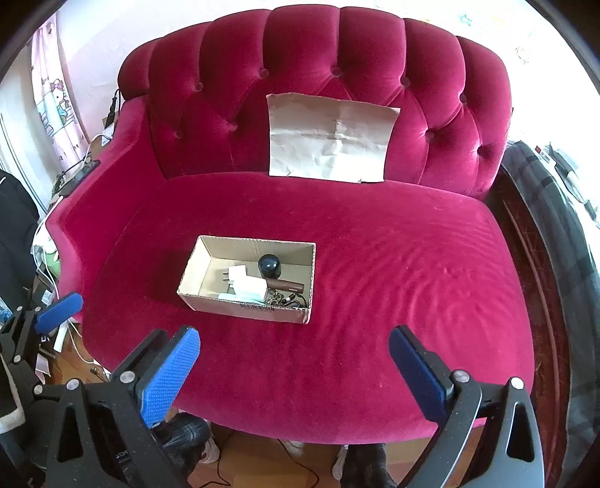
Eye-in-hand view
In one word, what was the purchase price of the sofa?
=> Unknown
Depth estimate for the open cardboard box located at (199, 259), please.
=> 15.6 in
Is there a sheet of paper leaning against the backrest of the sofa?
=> Yes, a sheet of paper is leaning against the backrest.
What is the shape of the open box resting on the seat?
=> The open box is rectangular.
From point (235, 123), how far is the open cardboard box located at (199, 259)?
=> 15.3 in
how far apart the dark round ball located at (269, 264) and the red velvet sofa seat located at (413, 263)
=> 10.9 in
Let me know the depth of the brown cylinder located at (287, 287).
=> 15.2 in
